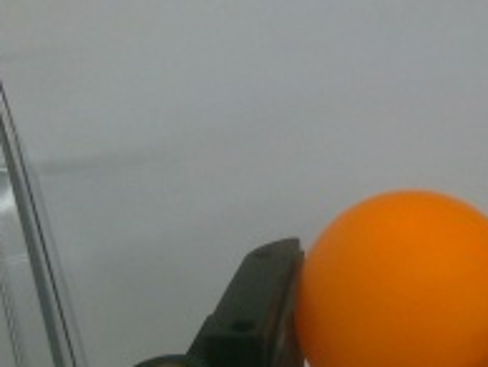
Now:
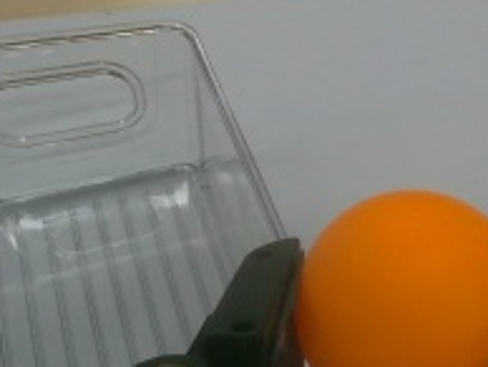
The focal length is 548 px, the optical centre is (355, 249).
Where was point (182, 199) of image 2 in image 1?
[1, 209]
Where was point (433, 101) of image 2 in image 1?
[327, 93]
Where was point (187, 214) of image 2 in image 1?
[11, 227]
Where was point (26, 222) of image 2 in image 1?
out of view
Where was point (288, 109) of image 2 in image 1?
[149, 100]
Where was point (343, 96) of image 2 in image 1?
[219, 86]
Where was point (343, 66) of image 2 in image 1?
[222, 51]
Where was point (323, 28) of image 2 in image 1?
[203, 7]
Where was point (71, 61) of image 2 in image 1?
out of view
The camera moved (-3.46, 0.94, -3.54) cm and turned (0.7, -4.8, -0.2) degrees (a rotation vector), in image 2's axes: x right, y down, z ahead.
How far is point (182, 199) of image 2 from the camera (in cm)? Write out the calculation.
Match in image 1: (1, 209)
Lens distortion: small
With the camera's turn undone = (1, 209) rotated by (-0.7, 4.8, 0.2) degrees = (63, 216)
Parallax in x = 63 - 182 = -119 px
Pixels from centre = 63 - 355 = -292 px
Depth = (focal length × move right - pixels from centre × move ahead) / parallax = (548 × (-3.46) - (-292) × (-3.54)) / (-119) = (-1896.08 - 1033.68) / (-119) = -2929.76 / (-119) = 24.6 cm
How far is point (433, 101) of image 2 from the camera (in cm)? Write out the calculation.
Match in image 1: (327, 93)
Lens distortion: small
With the camera's turn undone = (327, 93) rotated by (-0.7, 4.8, 0.2) degrees = (373, 100)
Parallax in x = 373 - 433 = -60 px
Pixels from centre = 373 - 355 = 18 px
Depth = (focal length × move right - pixels from centre × move ahead) / parallax = (548 × (-3.46) - 18 × (-3.54)) / (-60) = (-1896.08 - (-63.72)) / (-60) = -1832.36 / (-60) = 30.5 cm
